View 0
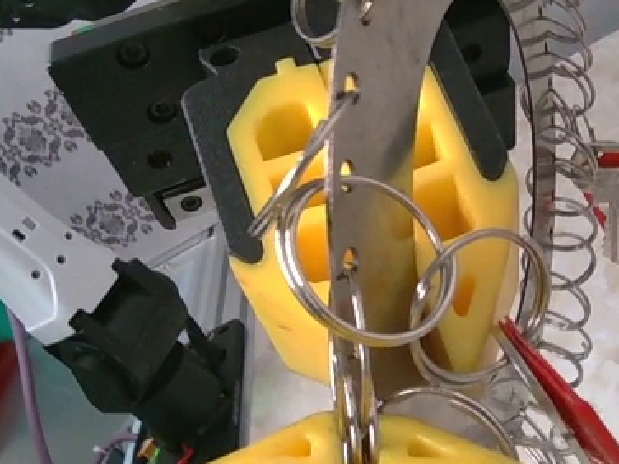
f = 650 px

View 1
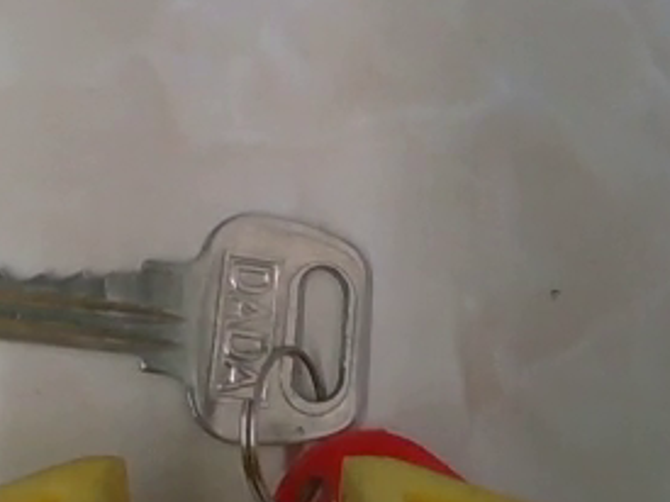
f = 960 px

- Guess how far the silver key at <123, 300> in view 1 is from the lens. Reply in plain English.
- Its depth is about 105 millimetres.
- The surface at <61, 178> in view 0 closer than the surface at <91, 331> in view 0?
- No
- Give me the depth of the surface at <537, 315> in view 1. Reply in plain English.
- Estimated at 123 millimetres.
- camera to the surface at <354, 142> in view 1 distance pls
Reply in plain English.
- I'd say 116 millimetres.
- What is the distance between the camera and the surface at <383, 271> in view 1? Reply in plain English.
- About 116 millimetres.
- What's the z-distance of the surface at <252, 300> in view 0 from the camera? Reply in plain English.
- 111 millimetres, roughly.
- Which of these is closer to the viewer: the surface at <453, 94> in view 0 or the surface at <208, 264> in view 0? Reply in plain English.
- That's the surface at <453, 94> in view 0.
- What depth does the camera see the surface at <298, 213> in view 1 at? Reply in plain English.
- I'd estimate 113 millimetres.
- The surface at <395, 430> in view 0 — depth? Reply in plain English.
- The camera is 84 millimetres from the surface at <395, 430> in view 0.
